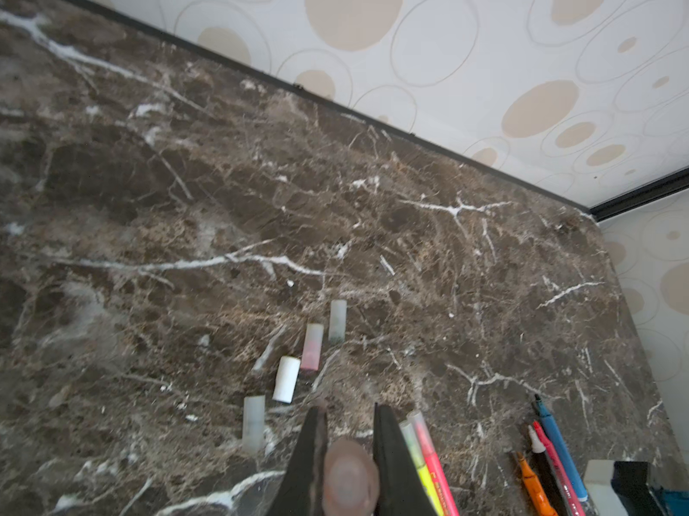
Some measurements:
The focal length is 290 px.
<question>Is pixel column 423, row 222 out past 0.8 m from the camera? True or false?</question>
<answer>false</answer>
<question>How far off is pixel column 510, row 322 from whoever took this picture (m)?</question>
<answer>0.408</answer>
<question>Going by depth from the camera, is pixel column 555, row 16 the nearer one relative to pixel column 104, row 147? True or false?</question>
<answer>false</answer>
